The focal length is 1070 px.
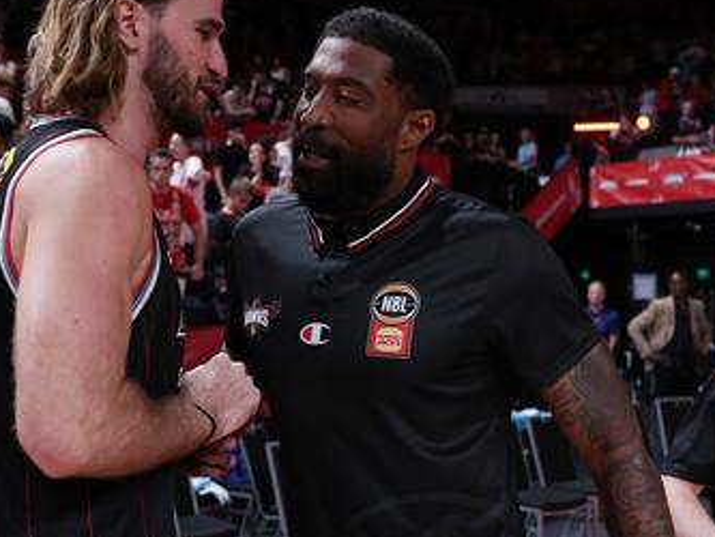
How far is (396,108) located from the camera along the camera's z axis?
195cm

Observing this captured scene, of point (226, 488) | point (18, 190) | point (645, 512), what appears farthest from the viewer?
point (226, 488)

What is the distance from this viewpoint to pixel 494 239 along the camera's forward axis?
188cm

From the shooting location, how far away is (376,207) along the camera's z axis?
1960 mm

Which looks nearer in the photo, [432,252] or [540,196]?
[432,252]

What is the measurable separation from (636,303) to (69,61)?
57.6 ft

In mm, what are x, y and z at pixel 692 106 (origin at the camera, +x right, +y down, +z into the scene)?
(5585, -2702, 18001)

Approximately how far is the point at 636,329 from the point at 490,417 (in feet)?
34.8

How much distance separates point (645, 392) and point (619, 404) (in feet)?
38.0

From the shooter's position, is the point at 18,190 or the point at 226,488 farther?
the point at 226,488

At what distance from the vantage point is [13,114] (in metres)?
10.00

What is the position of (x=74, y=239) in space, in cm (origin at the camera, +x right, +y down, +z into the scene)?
(-38, -4, 143)

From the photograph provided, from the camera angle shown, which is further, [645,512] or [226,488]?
[226,488]

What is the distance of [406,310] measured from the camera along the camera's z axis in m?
1.84

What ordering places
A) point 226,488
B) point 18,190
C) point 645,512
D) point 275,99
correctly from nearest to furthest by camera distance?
point 18,190 < point 645,512 < point 226,488 < point 275,99

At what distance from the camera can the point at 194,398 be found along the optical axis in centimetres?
162

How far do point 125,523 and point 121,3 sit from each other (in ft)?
2.55

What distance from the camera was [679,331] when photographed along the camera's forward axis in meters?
11.7

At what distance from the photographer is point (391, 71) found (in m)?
1.94

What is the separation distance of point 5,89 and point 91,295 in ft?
29.3

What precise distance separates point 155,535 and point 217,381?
253 mm

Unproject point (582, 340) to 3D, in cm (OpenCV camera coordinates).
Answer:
(38, 12, 183)

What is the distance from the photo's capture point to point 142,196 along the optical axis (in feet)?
5.00
